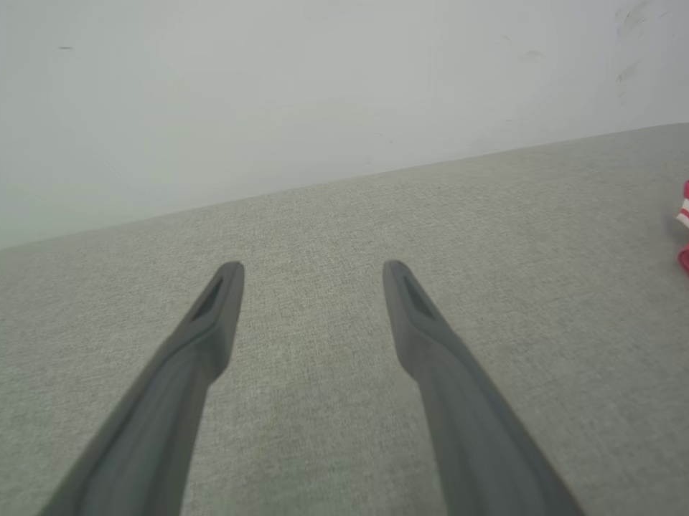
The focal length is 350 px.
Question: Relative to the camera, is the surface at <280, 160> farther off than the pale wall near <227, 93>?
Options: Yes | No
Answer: Yes

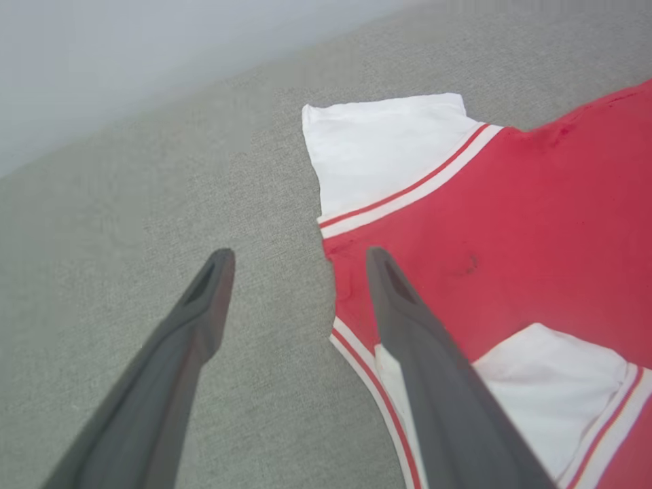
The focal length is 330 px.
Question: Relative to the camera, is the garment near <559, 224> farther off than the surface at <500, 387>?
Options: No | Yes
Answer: Yes

